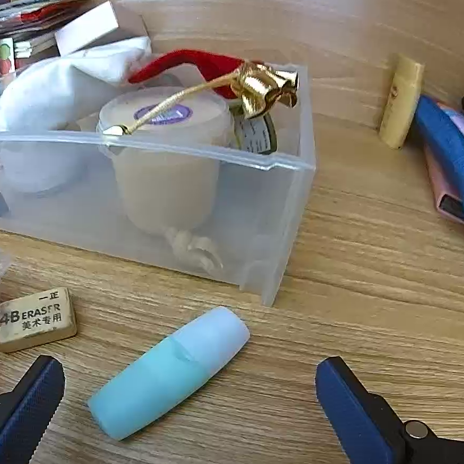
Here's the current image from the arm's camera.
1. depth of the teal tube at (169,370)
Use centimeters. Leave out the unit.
11.9
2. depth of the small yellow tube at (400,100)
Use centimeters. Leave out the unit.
24.0
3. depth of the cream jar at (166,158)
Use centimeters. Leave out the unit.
11.2
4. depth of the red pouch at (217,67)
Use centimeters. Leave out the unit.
13.7
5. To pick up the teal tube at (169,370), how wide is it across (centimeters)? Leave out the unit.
2.4
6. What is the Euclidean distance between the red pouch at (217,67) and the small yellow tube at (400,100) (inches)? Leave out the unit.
9.1
